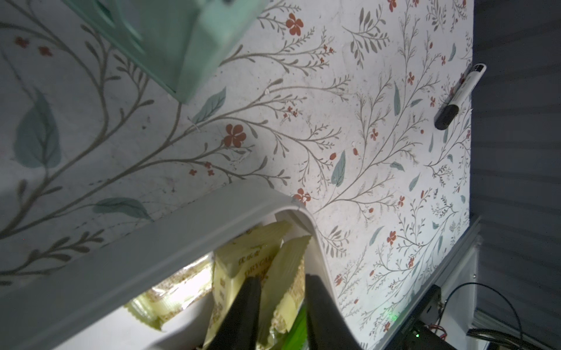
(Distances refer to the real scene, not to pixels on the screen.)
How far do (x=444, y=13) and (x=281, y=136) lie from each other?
0.282 m

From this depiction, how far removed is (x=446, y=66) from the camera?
0.270 meters

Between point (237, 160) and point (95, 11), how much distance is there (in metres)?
0.089

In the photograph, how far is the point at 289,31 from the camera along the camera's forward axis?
14.2cm

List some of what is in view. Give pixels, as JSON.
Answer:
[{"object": "pale yellow packet", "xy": [289, 260]}]

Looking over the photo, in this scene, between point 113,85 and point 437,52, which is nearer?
point 113,85

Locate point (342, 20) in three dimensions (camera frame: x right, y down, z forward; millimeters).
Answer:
(53, -123, 167)

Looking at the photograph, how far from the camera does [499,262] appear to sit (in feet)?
1.443

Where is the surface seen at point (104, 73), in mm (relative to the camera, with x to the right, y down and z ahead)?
(-86, -46, 96)

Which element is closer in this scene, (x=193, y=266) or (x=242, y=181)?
(x=193, y=266)

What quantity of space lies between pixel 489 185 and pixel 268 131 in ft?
1.675

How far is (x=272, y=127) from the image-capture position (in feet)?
0.480

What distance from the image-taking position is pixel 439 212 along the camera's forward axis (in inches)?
12.59

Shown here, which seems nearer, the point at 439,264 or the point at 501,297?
the point at 439,264

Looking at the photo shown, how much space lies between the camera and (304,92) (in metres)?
0.156

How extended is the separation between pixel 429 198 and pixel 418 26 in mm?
216

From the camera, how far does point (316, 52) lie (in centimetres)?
15.7

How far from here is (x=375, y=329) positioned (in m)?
0.264
